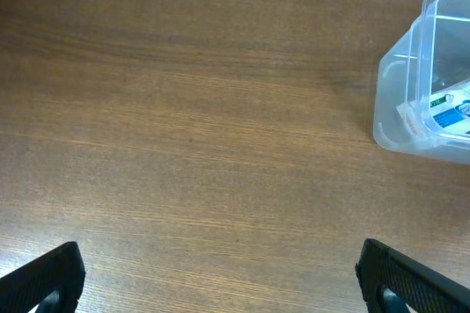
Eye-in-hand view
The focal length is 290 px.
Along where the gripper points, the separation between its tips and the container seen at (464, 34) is 223 mm.
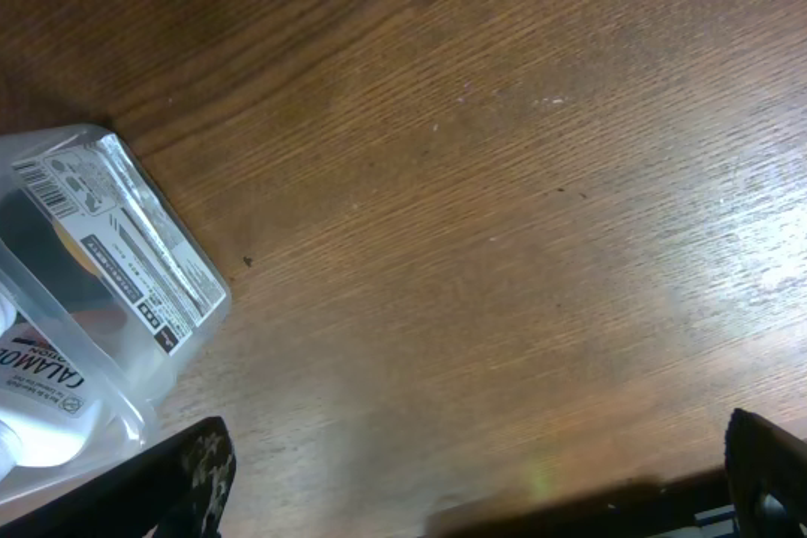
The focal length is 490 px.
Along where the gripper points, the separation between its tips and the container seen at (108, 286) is 98 mm.
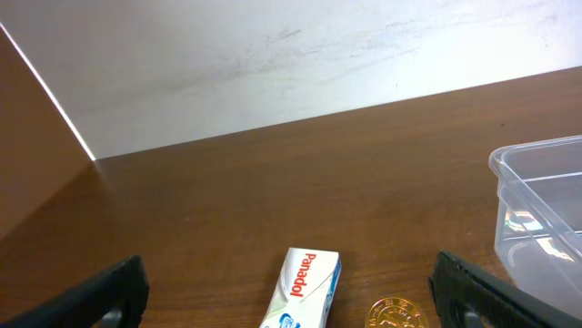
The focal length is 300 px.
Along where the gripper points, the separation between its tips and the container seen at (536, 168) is 135 mm.
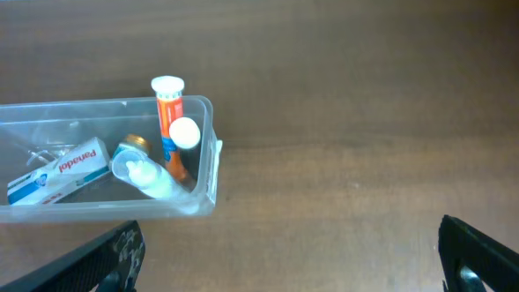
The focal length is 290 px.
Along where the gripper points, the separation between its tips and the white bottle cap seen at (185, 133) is 207 mm.
